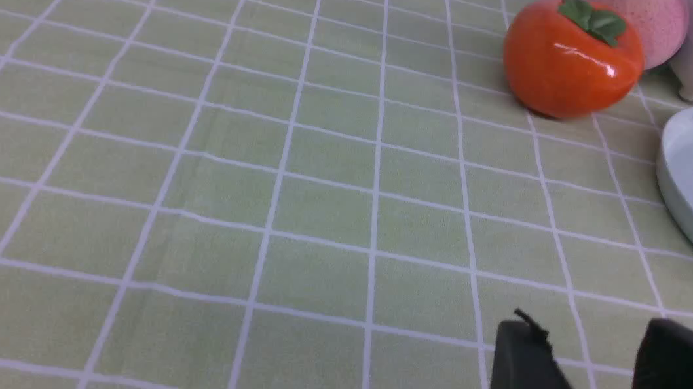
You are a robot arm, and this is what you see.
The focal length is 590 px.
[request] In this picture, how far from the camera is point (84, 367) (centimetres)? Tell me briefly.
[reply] 19.1 centimetres.
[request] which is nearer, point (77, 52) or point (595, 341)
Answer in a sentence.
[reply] Point (595, 341) is the nearer one.
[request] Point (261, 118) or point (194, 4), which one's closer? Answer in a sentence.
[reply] It looks like point (261, 118) is nearer.
